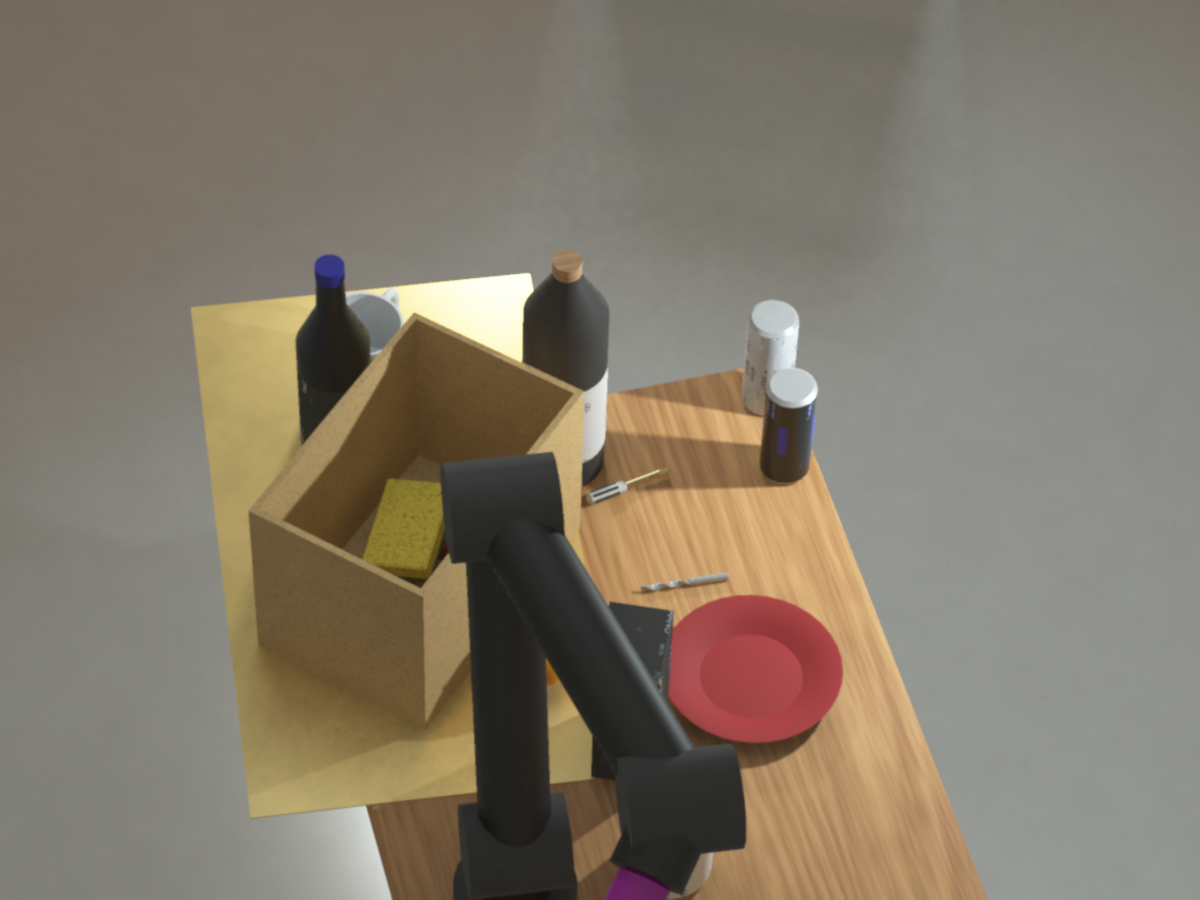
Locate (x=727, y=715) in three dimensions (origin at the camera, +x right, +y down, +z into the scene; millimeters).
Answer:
(127, 265, 3977)

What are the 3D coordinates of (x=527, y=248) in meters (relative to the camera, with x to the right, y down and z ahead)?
(-0.096, -0.266, 5.264)

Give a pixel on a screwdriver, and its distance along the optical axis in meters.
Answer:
(619, 487), 4.149 meters

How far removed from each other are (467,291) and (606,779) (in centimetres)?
65.5

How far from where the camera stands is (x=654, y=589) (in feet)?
13.371

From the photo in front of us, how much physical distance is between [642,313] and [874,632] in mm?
1221

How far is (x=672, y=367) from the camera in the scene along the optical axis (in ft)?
16.863

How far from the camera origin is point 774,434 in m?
4.111

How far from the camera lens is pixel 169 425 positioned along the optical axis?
505.9cm

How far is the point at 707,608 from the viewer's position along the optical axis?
404.6 cm

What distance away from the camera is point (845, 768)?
3947mm

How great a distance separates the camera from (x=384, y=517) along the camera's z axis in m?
4.055

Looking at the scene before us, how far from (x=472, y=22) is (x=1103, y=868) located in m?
1.581

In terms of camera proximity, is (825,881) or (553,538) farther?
(825,881)

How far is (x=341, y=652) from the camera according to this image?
3945 mm

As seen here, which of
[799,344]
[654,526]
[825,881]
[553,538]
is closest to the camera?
[553,538]

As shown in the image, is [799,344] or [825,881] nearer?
[825,881]

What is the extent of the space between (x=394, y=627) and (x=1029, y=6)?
2052 mm
